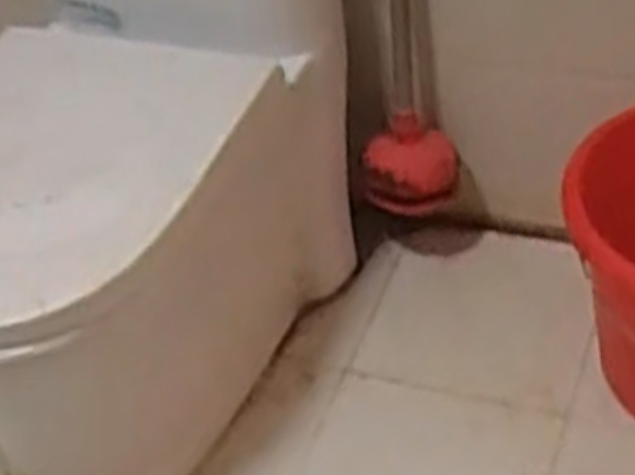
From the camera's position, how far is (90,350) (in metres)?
1.214

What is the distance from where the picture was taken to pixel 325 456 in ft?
5.101

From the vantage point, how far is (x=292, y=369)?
1681 millimetres

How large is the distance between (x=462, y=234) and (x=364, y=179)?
192 millimetres

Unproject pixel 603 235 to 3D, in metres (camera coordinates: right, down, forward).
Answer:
(0.336, -0.002, 1.446)

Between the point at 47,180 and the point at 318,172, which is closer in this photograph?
the point at 47,180

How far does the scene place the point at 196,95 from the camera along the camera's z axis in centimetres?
128.7

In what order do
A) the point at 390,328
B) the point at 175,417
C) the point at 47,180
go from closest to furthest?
the point at 47,180 → the point at 175,417 → the point at 390,328

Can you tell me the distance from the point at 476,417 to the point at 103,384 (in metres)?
0.521

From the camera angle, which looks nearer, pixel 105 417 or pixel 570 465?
pixel 105 417

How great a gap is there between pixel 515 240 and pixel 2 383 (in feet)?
2.768

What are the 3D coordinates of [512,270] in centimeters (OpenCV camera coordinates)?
(28.3, 4.7, 179.6)

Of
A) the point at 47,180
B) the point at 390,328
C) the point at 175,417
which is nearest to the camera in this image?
the point at 47,180

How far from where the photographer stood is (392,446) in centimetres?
154.1

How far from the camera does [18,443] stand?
53.08 inches

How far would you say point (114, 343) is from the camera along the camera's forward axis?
1.223 m

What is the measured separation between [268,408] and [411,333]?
0.756 feet

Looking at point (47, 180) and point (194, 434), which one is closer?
point (47, 180)

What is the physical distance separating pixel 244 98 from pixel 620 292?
0.513m

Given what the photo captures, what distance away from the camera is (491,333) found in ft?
5.710

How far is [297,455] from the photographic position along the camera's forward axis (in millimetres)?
1569

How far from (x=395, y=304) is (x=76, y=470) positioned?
544 millimetres

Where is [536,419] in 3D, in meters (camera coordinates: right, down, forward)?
(0.275, 0.229, 1.558)
